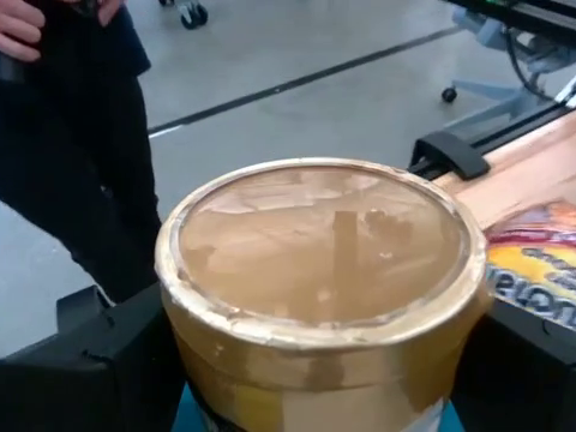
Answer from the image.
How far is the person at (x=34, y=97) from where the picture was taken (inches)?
Approx. 20.6 inches.

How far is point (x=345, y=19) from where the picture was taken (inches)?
Approx. 99.9 inches.

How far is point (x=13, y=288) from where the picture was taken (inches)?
Approx. 49.5 inches.

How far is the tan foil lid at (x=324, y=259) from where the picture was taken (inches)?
Approx. 3.1 inches.

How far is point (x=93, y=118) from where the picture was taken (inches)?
Approx. 25.0 inches.

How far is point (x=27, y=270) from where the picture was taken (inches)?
Approx. 51.3 inches.

